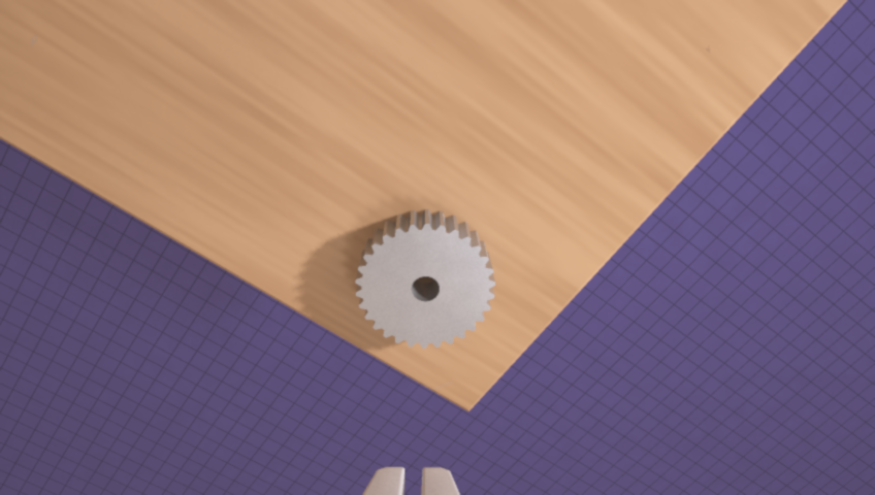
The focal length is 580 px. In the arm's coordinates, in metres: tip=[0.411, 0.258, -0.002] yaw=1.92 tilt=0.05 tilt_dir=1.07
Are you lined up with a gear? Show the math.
Gear: pixel (419, 300)
Spot straight below the gripper: (416, 317)
Error right in the image ≈ 0.000 m
Error up in the image ≈ 0.006 m
Image right, in the arm's axes = (cos(yaw), sin(yaw)) = (cos(1.92), sin(1.92)) = (-0.342, 0.940)
Image up, in the arm's axes = (-sin(yaw), cos(yaw)) = (-0.940, -0.342)
Move = error right · image right + error up · image up = 0.000 · (-0.342, 0.940) + 0.006 · (-0.940, -0.342) = (-0.006, -0.002) m
New position = tip + move = (0.411, 0.258) + (-0.006, -0.002) = (0.405, 0.256) m
Length of the move = √((-0.006)² + (-0.002)²) = 0.006 m
Lined up (within 0.02 m)? 0.006 < 0.02, so yes
